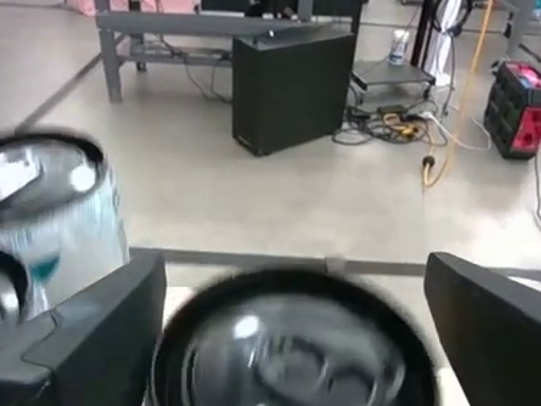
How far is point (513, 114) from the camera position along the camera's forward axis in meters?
2.458

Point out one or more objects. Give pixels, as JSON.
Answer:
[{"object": "silver can", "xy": [293, 365]}]

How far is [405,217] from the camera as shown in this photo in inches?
81.10

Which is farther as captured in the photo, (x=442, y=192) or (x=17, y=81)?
(x=17, y=81)

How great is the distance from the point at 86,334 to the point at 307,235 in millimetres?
1879

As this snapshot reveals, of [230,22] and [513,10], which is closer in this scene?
[230,22]

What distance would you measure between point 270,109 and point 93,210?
2.165 metres

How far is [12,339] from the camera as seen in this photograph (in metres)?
0.065

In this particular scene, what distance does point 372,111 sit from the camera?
293.9cm

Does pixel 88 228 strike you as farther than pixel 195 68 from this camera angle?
No

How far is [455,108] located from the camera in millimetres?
2983

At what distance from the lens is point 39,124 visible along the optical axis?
8.653 ft

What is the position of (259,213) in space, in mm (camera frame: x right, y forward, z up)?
(-51, 2053, -43)

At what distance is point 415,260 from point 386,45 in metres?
2.381

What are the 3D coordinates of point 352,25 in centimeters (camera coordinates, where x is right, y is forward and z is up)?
(50.9, 288.8, 110.8)

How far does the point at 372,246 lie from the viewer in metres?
1.893

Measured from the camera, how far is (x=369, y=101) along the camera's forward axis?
120.56 inches

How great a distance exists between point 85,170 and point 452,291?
0.114 m
